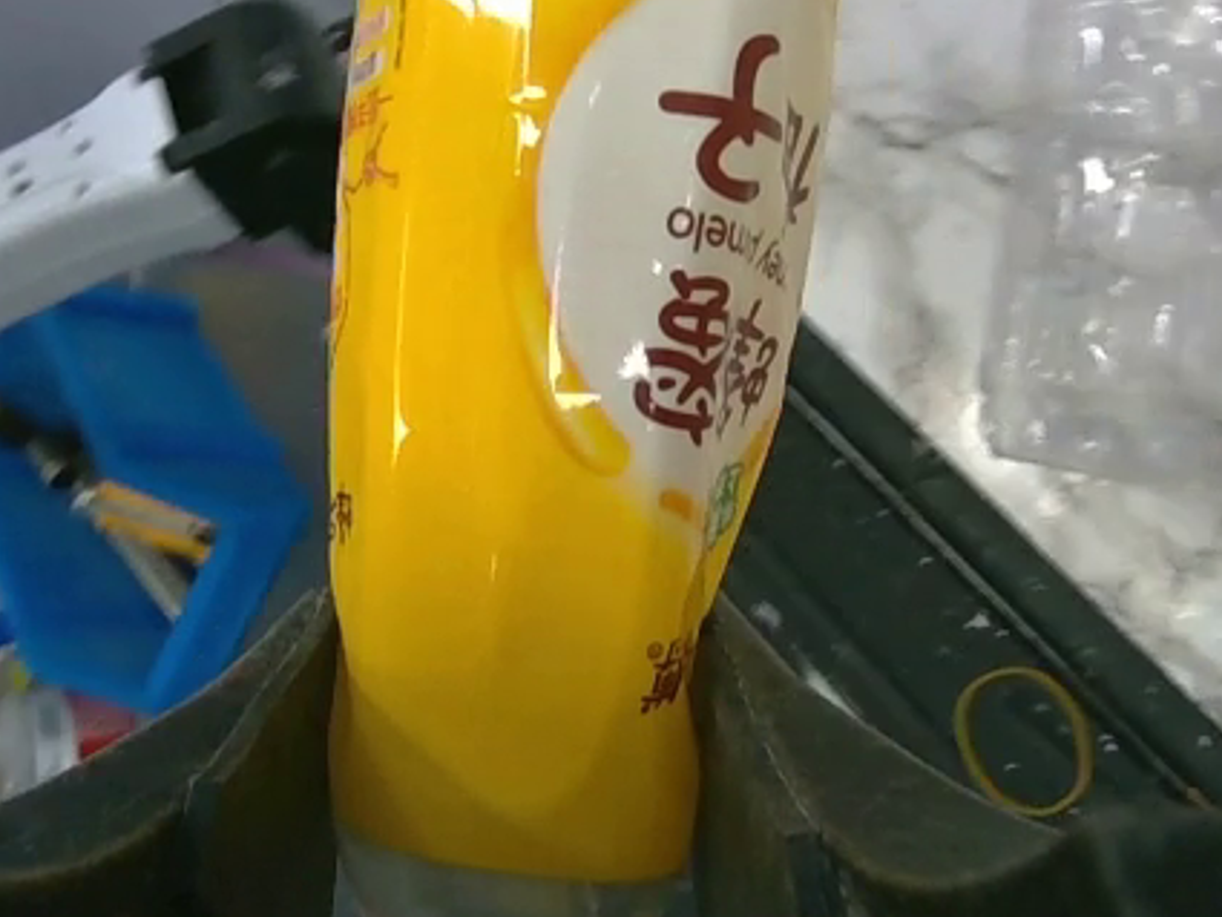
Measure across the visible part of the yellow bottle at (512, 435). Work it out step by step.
True size ≈ 4.4 cm
Edges: (332, 415), (761, 464)
Apparent size = √((761 - 332)² + (464 - 415)²) = 432 px
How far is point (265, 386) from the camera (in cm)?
66.0
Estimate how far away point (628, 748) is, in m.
0.11
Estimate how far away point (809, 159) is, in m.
0.11
